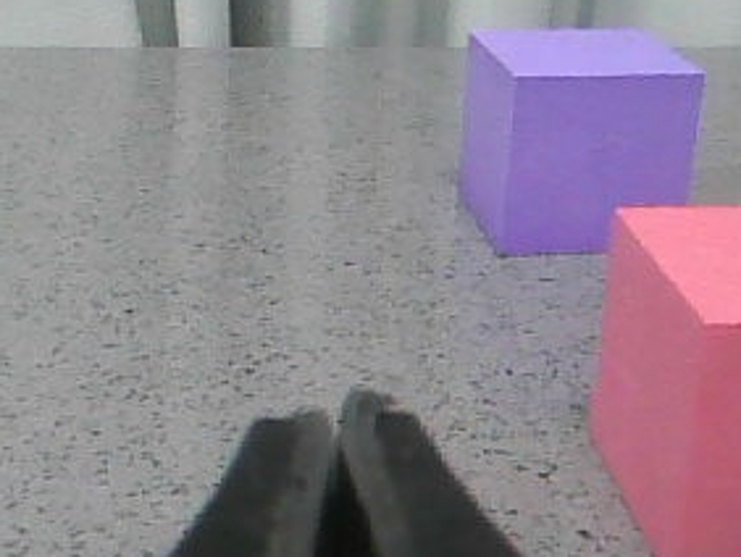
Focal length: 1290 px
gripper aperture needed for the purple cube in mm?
About 78 millimeters
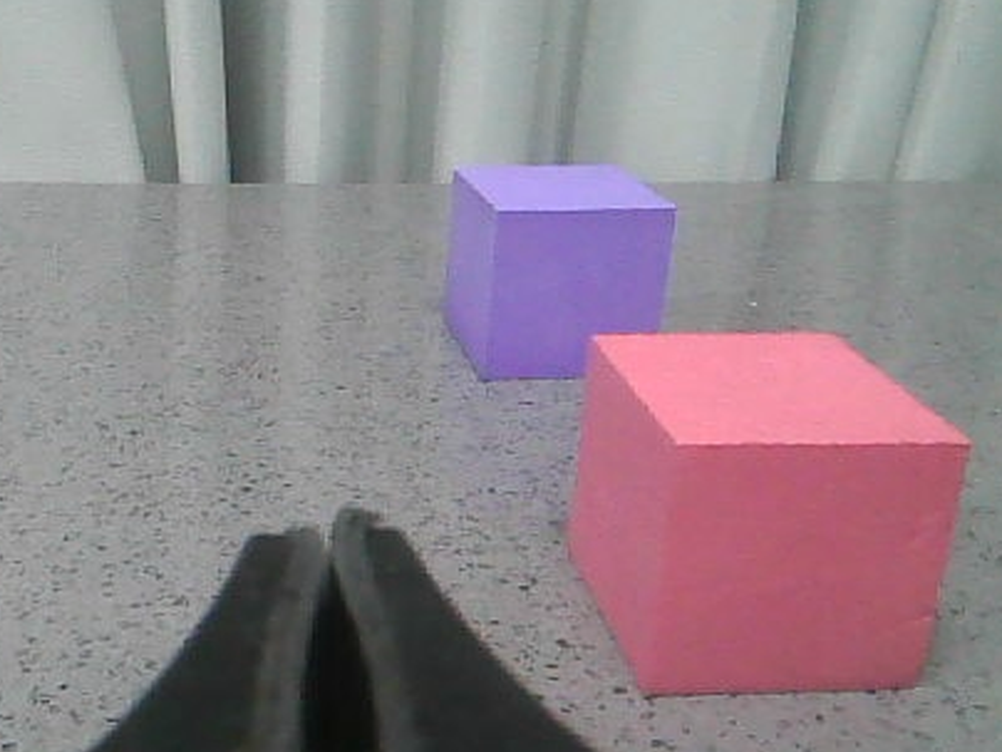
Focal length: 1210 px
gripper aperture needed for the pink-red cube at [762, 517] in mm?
About 85 millimeters
